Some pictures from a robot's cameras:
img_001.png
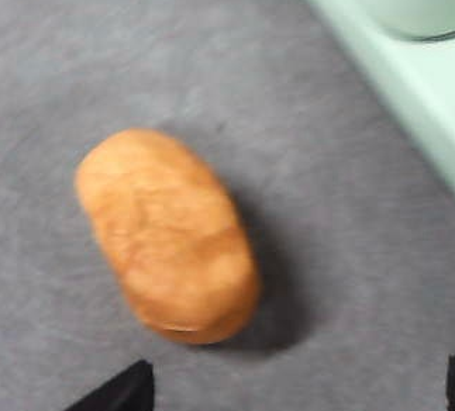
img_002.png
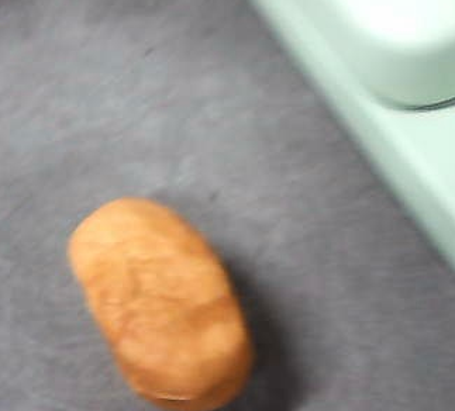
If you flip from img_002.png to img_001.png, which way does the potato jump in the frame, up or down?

up

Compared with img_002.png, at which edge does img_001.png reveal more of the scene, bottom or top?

bottom

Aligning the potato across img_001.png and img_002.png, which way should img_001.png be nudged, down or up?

down

